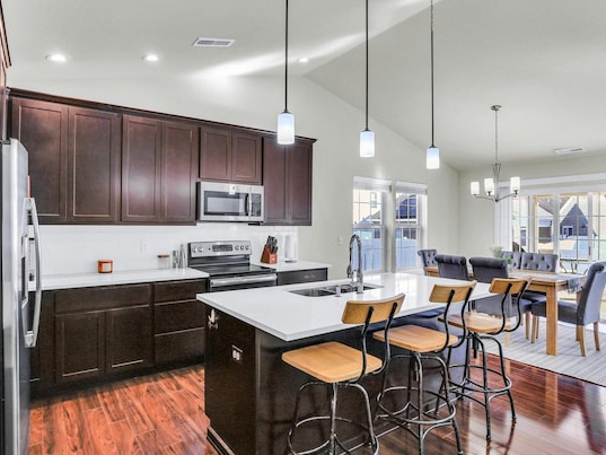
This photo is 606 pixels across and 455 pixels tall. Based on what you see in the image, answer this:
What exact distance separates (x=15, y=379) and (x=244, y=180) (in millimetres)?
2969

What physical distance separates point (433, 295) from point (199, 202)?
2583 millimetres

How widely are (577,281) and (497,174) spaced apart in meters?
2.39

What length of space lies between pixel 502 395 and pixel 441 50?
10.8ft

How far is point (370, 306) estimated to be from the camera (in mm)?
1833

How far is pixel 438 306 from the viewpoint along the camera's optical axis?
2.38 m

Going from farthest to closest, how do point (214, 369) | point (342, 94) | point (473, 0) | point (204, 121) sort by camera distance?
point (342, 94)
point (204, 121)
point (473, 0)
point (214, 369)

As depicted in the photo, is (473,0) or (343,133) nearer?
(473,0)

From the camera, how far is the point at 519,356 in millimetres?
4145

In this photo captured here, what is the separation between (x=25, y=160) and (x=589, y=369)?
476cm

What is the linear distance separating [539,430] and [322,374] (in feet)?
5.93

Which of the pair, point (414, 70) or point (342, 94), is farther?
point (342, 94)

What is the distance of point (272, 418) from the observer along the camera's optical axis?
2.04 meters

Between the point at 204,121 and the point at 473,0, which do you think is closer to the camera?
the point at 473,0

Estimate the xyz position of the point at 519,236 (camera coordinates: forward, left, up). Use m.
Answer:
(6.70, -3.60, -0.15)

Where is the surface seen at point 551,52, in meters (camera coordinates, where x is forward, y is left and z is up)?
(3.77, -2.32, 1.64)

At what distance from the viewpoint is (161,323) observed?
3.45 meters

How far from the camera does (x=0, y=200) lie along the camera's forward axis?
1.68 m

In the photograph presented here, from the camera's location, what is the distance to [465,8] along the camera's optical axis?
3491mm

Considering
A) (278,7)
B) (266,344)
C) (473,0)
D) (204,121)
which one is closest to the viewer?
(266,344)

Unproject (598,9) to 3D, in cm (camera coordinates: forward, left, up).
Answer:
(315, -231, 170)

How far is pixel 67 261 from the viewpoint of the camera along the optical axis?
3534mm

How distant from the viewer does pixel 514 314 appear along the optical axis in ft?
14.7
